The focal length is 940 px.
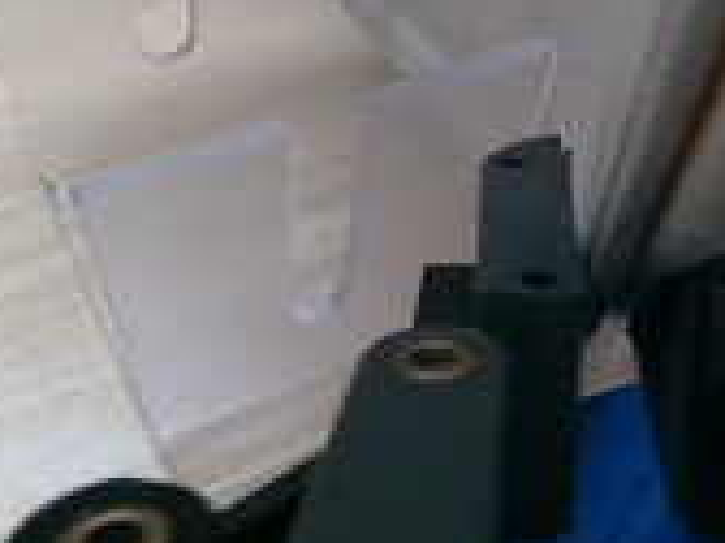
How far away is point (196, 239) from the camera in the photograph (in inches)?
4.81

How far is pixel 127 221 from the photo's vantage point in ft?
0.362

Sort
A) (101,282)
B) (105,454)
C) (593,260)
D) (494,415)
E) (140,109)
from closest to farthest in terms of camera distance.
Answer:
(494,415) → (593,260) → (101,282) → (105,454) → (140,109)

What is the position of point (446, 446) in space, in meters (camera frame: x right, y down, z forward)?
(0.006, 0.012, 0.066)

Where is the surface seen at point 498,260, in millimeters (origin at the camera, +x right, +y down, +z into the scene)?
(13, -1, 88)

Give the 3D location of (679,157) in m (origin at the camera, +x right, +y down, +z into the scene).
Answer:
(0.029, -0.010, 0.082)

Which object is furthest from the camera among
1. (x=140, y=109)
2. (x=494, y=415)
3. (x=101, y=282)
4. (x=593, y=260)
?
(x=140, y=109)

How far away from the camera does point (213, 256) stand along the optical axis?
128mm

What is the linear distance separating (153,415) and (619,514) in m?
0.075

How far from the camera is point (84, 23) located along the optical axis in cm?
16.6

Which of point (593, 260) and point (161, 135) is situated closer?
point (593, 260)

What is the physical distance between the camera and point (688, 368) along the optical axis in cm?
8.2

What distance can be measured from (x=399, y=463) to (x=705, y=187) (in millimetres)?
39

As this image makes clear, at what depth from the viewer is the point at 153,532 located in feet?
0.213

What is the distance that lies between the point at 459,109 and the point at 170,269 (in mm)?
43

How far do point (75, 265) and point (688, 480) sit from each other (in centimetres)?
13.4

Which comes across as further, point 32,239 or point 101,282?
point 32,239

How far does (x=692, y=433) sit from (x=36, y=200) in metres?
0.150

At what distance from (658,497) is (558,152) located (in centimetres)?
4.2

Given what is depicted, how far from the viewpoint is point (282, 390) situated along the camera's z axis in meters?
0.167

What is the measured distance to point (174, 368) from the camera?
0.136m

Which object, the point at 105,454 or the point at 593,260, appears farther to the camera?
the point at 105,454

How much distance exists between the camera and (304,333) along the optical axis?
150mm
